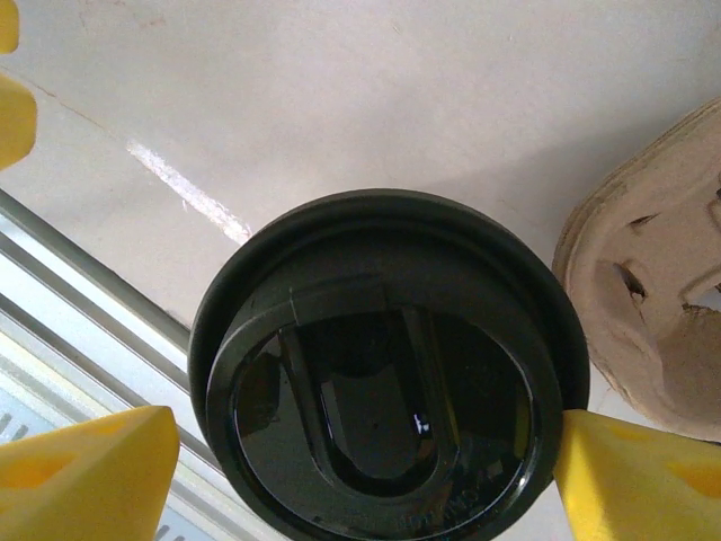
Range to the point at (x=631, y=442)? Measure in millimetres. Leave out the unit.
75
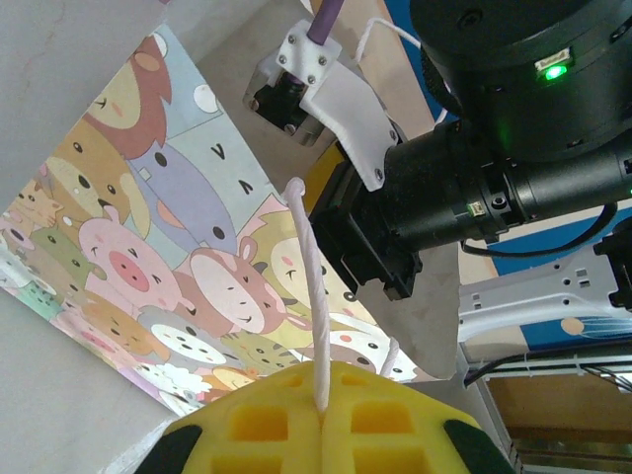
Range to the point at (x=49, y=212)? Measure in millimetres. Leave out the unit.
200
